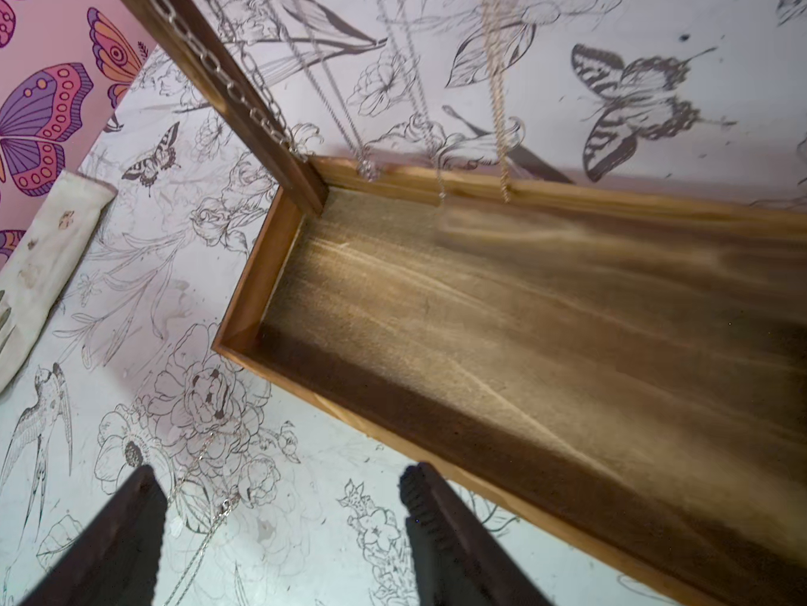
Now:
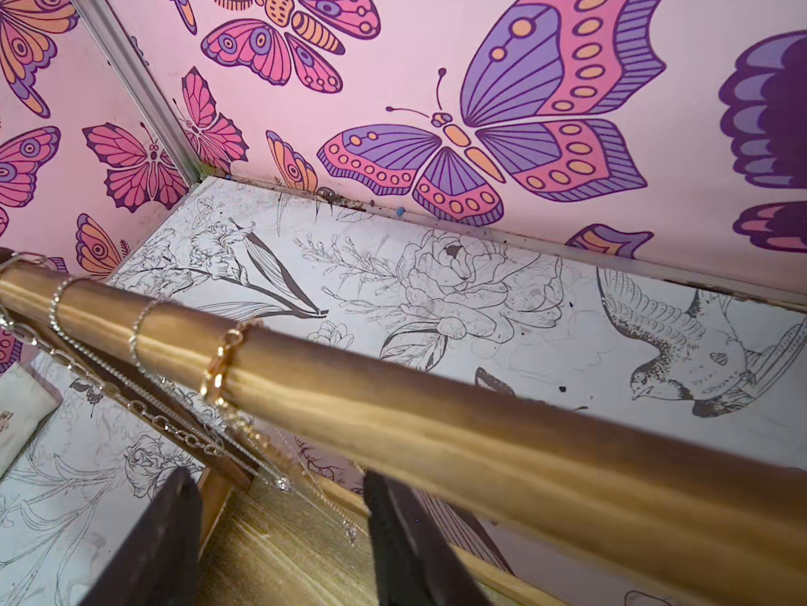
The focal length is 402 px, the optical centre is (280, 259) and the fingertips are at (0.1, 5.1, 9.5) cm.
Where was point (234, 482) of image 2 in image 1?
[308, 207]
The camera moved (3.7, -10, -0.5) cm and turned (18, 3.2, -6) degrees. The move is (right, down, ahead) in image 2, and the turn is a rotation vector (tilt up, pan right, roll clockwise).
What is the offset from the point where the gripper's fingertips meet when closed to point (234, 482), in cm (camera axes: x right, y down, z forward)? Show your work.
Same point in image 1: (308, 207)
Lens distortion: small, but non-square pixels can throw off triangulation
Estimated depth ≈ 30.8 cm
Right of the camera ≈ -3.5 cm
Down from the camera ≈ 15.9 cm
From the fingertips = (right, down, depth) - fingertips = (-3.5, 15.9, 30.8) - (0.1, 5.1, 9.5) = (-3.6, 10.8, 21.3) cm
Would the fingertips close on that exact spot? no
